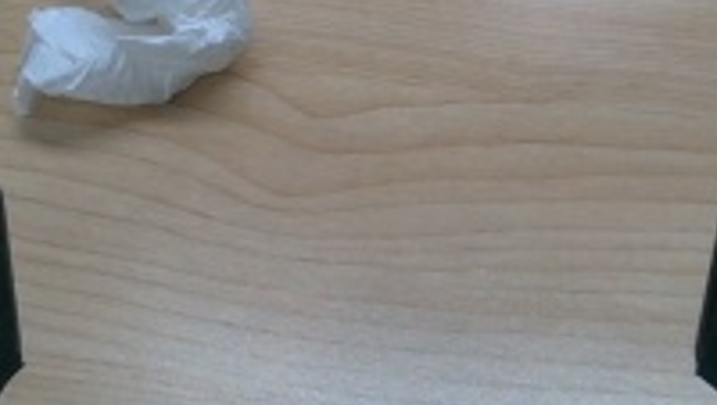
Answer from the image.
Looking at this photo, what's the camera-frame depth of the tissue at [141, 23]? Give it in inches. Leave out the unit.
7.7

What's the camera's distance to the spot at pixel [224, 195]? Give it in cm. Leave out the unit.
18.4

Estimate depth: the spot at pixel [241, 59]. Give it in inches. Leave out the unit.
8.2

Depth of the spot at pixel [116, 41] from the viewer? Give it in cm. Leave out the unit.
17.8

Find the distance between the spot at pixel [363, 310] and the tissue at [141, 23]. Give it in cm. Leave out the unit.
9.3

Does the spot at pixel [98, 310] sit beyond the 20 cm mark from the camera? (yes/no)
No

